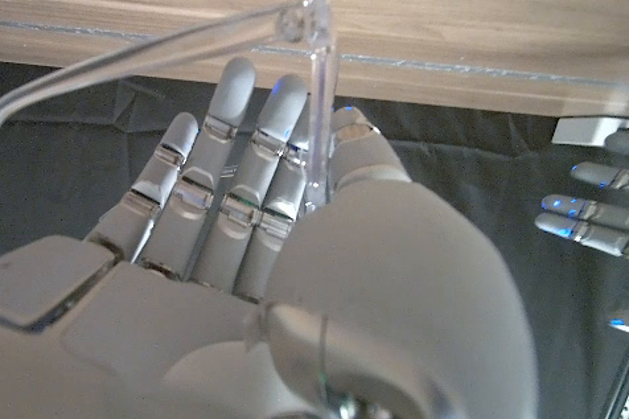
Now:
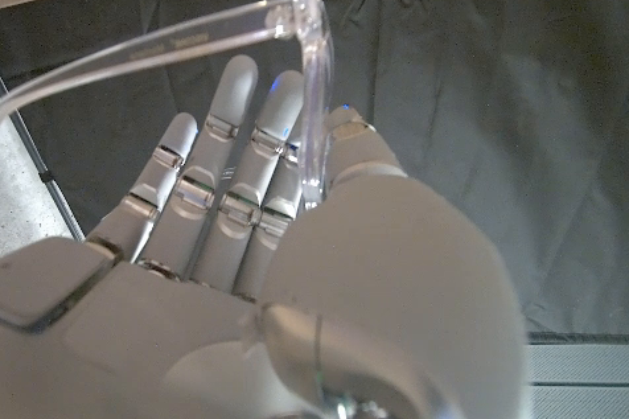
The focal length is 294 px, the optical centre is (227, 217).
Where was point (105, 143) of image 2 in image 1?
[44, 206]
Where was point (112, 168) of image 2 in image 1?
[46, 232]
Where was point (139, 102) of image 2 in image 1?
[93, 176]
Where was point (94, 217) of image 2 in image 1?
hidden
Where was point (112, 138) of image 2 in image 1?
[55, 202]
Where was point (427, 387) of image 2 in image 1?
on the gripper
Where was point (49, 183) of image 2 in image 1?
out of view
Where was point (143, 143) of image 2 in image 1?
[87, 215]
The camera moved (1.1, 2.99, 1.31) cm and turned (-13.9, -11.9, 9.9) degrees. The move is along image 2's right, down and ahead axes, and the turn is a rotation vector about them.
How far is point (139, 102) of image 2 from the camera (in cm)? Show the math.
Same point in image 1: (93, 176)
Lens distortion: small, but non-square pixels can throw off triangulation
Depth by eye ≈ 61.0 cm
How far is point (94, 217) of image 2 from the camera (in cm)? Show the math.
Same point in image 1: hidden, so can't triangulate
Depth by eye ≈ 77.9 cm
